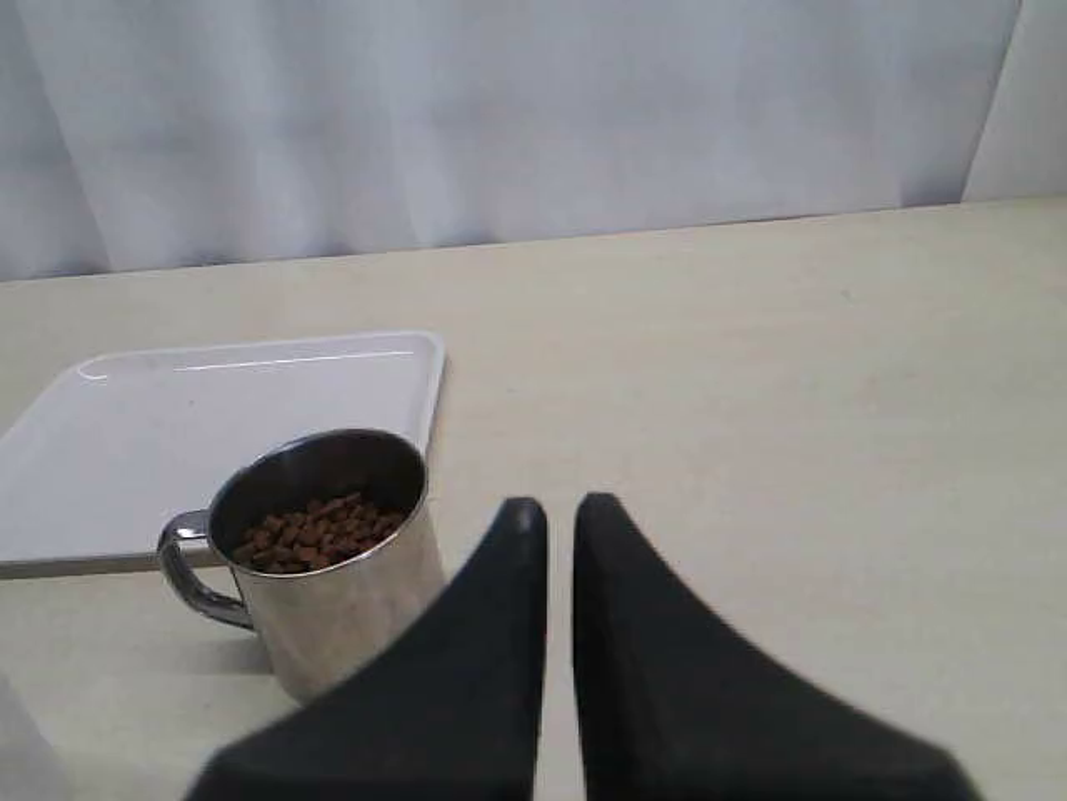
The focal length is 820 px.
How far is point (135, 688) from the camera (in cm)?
35.5
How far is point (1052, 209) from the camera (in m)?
0.681
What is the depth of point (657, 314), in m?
0.592
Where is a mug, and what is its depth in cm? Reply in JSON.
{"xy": [320, 621], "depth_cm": 30.5}
